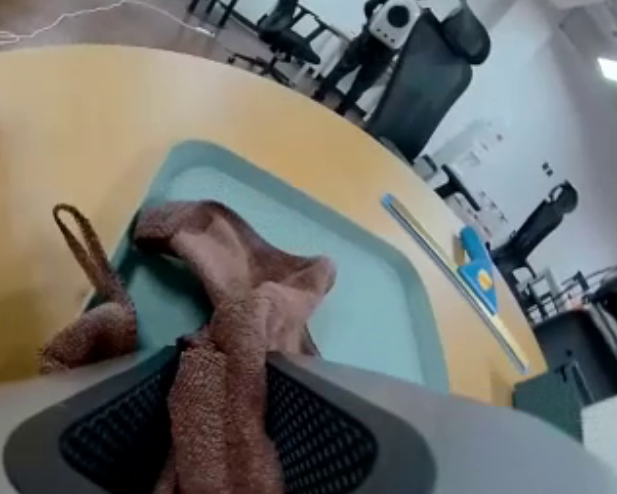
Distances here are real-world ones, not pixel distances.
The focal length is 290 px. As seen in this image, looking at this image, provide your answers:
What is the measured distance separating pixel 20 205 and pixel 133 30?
2.482 metres

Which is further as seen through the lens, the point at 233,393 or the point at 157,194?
the point at 157,194

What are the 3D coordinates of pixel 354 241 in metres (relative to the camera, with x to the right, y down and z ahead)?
(0.039, -0.005, 0.257)

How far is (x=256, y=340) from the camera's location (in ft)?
0.333

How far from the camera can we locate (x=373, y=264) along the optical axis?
262 mm

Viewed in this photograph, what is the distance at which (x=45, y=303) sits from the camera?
85 mm

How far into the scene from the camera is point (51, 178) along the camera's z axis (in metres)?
0.106

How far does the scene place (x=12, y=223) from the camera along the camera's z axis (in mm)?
85

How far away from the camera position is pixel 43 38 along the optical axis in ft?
3.276

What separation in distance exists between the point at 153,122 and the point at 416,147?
1.226m

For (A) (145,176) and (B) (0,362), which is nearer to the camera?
(B) (0,362)

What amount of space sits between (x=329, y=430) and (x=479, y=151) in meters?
4.112

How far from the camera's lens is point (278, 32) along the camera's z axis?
1.853 meters

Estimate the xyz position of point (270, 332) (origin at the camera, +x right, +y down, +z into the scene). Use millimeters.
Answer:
(-13, 33, 110)

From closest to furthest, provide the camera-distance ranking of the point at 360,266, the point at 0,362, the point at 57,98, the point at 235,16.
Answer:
the point at 0,362, the point at 57,98, the point at 360,266, the point at 235,16

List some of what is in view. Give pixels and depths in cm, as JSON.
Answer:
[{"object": "cloth", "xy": [211, 461], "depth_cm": 7.7}, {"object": "tray", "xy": [387, 307], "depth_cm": 24.1}]

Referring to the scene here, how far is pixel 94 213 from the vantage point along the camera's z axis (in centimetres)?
11.6

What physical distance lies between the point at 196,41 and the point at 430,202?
255.5 cm
